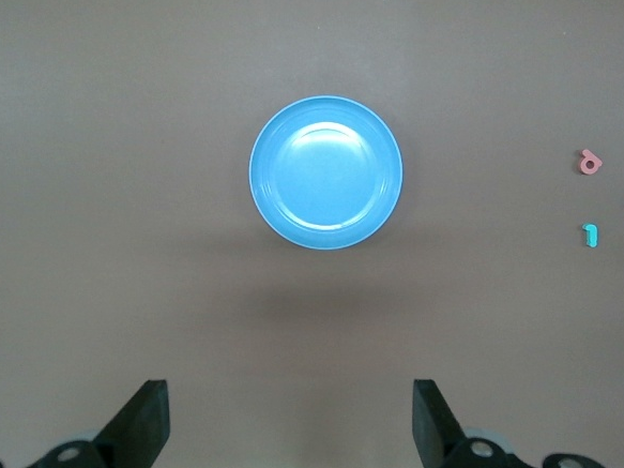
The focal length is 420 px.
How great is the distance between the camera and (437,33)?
20.34 inches

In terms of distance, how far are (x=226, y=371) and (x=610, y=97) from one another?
2.116 feet

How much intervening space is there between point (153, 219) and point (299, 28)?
318 mm

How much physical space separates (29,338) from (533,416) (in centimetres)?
76.2

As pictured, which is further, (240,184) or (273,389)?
(273,389)

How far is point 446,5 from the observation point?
51.0cm

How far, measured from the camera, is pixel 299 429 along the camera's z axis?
2.076 feet

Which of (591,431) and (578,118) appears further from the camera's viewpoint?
(591,431)

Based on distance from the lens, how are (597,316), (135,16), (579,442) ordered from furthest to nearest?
(579,442), (597,316), (135,16)

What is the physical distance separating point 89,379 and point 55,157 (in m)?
0.329

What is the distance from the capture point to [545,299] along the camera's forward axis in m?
0.582

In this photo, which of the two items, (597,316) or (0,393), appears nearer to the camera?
(597,316)

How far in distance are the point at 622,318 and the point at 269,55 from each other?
0.613 metres

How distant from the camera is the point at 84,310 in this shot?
0.604m

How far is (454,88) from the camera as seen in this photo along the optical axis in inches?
20.84

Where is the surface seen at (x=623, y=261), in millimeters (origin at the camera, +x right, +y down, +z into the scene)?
(436, 39, 568)

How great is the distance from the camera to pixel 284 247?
577 millimetres

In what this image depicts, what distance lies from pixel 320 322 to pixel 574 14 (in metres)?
0.518

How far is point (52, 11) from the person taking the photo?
52.5 centimetres

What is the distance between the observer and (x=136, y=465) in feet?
0.421

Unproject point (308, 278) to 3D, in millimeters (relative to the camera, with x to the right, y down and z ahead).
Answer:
(-4, 63, 585)

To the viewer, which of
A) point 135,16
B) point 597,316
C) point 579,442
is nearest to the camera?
point 135,16

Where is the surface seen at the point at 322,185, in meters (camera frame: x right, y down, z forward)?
(0.014, -0.064, 0.550)
